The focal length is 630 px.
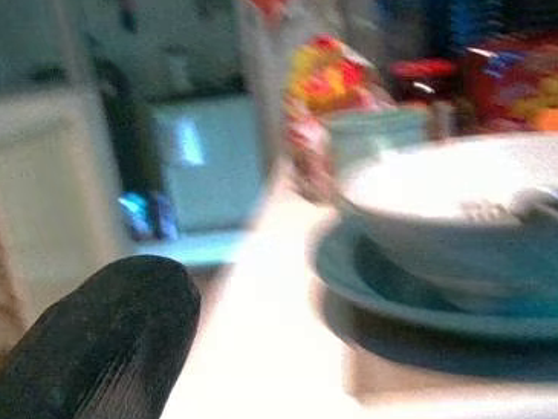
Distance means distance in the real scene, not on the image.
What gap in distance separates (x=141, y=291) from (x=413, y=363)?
184mm

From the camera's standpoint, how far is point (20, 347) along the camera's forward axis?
2.84 inches

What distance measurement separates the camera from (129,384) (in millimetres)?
76

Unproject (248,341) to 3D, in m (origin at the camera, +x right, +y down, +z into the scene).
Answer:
(-0.014, 0.061, 0.285)

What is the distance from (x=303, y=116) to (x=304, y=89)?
26 millimetres

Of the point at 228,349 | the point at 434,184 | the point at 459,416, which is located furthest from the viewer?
the point at 434,184

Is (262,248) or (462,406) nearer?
(462,406)

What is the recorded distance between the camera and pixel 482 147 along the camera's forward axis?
359 mm

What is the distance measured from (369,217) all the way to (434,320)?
0.175 feet

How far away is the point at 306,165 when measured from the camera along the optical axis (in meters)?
0.53

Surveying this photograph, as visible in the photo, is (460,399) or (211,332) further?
(211,332)

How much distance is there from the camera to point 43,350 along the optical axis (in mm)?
71

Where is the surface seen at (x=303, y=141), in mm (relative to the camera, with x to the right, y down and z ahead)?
(21, -56, 522)

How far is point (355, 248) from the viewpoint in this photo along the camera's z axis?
0.32 m

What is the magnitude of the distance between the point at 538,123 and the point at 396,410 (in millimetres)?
392

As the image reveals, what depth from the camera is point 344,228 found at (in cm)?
33.9

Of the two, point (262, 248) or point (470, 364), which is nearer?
point (470, 364)

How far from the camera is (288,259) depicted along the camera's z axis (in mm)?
386

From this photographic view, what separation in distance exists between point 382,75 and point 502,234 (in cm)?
44.1

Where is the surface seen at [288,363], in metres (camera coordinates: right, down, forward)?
(0.004, 0.065, 0.261)

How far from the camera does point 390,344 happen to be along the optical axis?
26.3 cm

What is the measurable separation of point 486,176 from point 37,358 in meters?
0.32

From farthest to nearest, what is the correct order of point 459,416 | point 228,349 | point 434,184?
1. point 434,184
2. point 228,349
3. point 459,416
